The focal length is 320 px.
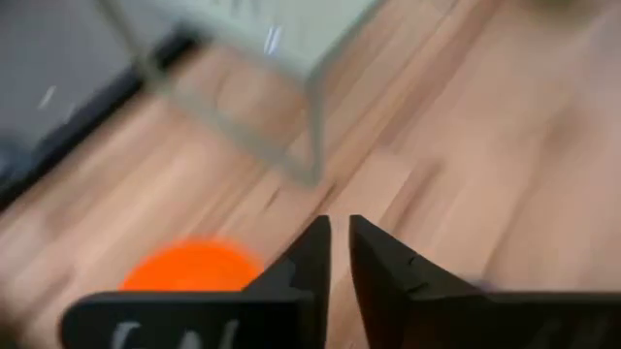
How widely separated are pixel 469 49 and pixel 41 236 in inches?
18.00

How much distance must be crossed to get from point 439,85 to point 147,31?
0.326 m

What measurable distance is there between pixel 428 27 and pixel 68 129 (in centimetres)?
39.3

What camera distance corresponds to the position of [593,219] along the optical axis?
26.1 cm

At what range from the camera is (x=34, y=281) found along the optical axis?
0.876ft

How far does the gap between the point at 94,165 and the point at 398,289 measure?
33.9cm

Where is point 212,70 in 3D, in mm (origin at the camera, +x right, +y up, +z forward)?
(-110, 117, 341)

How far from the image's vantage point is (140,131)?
1.040 feet

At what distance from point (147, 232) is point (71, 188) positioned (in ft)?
0.311

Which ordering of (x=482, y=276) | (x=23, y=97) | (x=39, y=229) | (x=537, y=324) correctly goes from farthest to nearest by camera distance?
(x=23, y=97), (x=39, y=229), (x=482, y=276), (x=537, y=324)

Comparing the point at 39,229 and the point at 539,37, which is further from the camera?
the point at 539,37

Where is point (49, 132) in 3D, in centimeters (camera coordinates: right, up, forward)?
(-26.0, 4.5, 30.5)

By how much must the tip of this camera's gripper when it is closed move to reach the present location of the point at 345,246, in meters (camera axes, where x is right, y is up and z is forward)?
(0.018, -0.039, 0.156)

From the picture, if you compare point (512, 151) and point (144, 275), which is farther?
point (512, 151)

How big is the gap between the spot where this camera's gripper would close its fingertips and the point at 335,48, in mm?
106

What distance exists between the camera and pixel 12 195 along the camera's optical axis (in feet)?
0.976

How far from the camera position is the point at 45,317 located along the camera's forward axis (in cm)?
25.6

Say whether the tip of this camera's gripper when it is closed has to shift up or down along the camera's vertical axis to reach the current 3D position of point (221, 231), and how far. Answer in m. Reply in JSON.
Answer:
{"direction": "down", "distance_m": 0.027}

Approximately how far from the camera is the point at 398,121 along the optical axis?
30.6cm

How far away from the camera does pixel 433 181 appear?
0.922 feet

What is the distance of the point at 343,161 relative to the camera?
29.3 cm

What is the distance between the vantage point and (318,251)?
0.250 ft

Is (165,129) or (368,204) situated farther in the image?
(165,129)

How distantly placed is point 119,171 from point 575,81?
459 mm

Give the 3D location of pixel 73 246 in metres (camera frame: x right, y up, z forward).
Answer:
(-0.214, -0.061, 0.277)

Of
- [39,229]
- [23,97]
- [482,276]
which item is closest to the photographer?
[482,276]

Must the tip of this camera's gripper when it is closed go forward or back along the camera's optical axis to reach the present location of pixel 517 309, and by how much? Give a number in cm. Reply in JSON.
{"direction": "back", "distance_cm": 7.5}
